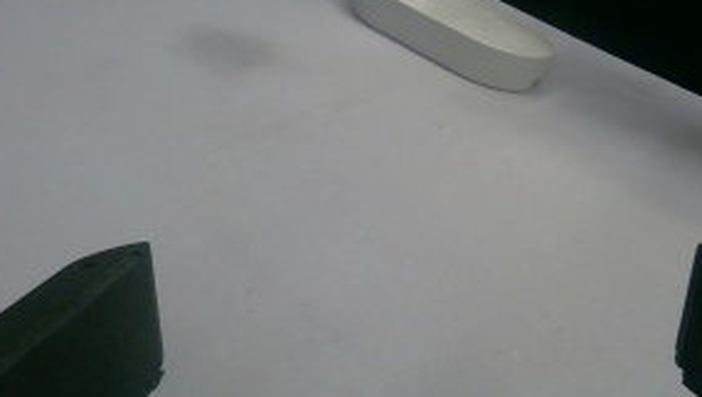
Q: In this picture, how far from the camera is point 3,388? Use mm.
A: Estimated at 58 mm.
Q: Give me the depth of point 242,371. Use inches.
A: 6.7 in or so.
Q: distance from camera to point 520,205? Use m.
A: About 0.288 m.
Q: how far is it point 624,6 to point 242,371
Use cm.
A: Roughly 59.6 cm.
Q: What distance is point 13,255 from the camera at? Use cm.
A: That's 18.5 cm.
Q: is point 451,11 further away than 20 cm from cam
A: Yes
